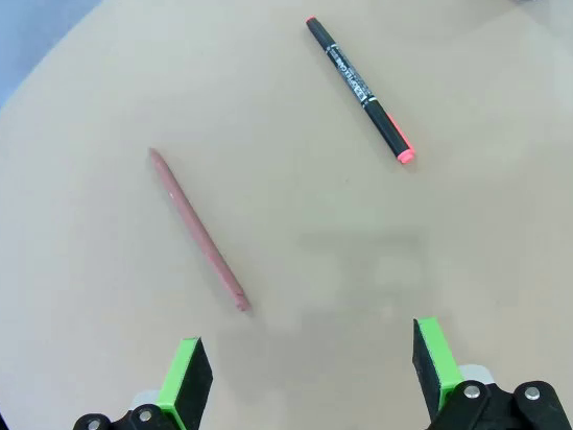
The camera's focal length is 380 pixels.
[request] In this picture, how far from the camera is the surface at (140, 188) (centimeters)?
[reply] 28.5 cm
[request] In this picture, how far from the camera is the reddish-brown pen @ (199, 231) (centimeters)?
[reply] 26.7 cm
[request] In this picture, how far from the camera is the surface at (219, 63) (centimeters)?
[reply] 28.7 cm
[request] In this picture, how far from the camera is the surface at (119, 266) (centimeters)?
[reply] 27.9 cm
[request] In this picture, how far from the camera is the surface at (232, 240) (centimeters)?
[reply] 26.3 cm
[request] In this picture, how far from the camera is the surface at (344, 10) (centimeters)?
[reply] 27.3 cm
